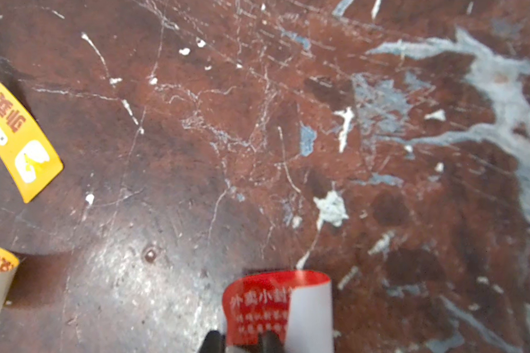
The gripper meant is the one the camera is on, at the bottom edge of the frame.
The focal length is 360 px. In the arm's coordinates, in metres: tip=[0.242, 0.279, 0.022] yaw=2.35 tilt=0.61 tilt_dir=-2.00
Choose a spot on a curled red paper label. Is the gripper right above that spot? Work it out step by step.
Curled red paper label: at (258, 301)
Where the gripper would land: (249, 330)
Offset right in the picture ≈ 0.003 m
Offset up in the picture ≈ 0.008 m
Picture right, in the arm's axes = (cos(yaw), sin(yaw)) = (cos(2.35), sin(2.35)) = (-0.703, 0.711)
Picture up, in the arm's axes = (-sin(yaw), cos(yaw)) = (-0.711, -0.703)
Move = offset right × picture right + offset up × picture up = 0.003 × (-0.703, 0.711) + 0.008 × (-0.711, -0.703) = (-0.008, -0.003) m
Goal = tip + move = (0.242, 0.279) + (-0.008, -0.003) = (0.234, 0.276) m
Length of the move = √((-0.008)² + (-0.003)²) = 0.009 m
Lined up (within 0.02 m)? 0.009 < 0.02, so yes
